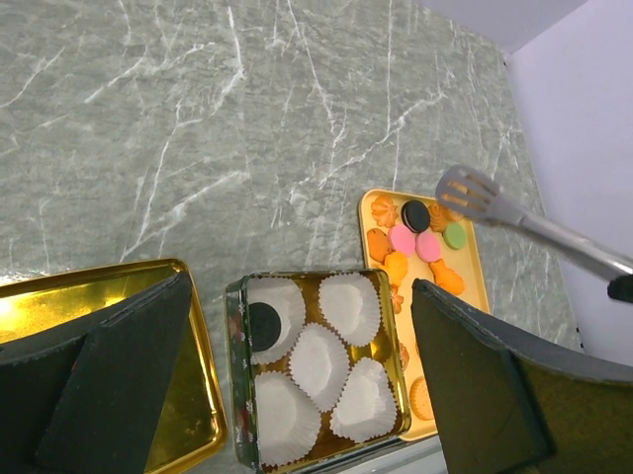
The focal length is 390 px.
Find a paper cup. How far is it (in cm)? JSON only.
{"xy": [319, 360], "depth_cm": 39.5}
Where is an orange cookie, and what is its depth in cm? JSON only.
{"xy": [418, 395], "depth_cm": 46.0}
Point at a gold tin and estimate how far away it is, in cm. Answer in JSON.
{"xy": [190, 434], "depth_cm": 33.1}
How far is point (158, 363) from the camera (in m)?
0.120
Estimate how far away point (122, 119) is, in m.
0.372
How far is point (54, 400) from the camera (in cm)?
7.3
